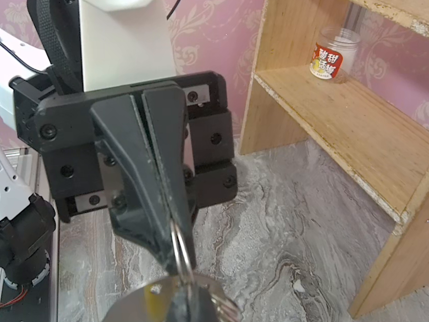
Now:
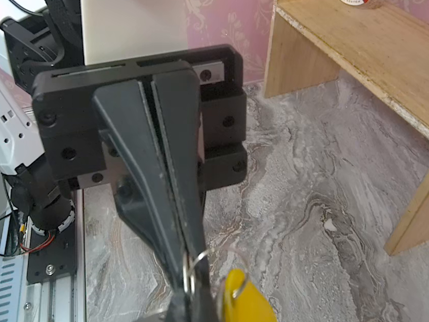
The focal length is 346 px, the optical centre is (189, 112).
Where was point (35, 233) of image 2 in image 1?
[8, 286]
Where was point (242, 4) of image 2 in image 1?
[222, 66]
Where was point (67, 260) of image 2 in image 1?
[40, 317]
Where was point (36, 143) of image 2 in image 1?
[21, 197]
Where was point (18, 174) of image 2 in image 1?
[1, 228]
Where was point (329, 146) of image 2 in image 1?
[299, 206]
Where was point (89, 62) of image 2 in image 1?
moved
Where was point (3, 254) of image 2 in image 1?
out of view
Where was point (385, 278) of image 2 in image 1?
out of view
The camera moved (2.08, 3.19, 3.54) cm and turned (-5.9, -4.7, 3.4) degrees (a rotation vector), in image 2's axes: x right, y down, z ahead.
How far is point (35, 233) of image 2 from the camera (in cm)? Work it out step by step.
Match in image 1: (8, 286)
Lens distortion: small, but non-square pixels can throw off triangulation
Depth by eye ~ 55.5 cm
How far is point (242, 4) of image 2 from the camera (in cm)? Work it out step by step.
Match in image 1: (222, 66)
Lens distortion: small, but non-square pixels can throw off triangulation
Depth by eye ~ 79.1 cm
